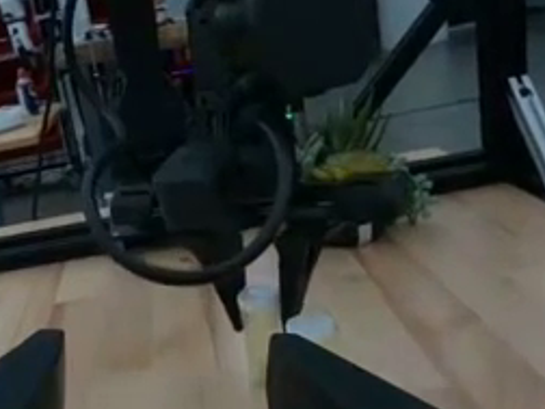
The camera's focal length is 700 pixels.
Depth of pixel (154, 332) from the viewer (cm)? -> The depth is 56 cm.
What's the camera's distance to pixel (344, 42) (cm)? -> About 35 cm from the camera.
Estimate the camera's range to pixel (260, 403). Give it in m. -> Roughly 0.45 m from the viewpoint.
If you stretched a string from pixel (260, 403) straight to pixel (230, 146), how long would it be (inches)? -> Around 7 in, point to point.
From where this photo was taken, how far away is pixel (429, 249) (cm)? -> About 66 cm.
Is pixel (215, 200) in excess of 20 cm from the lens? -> yes
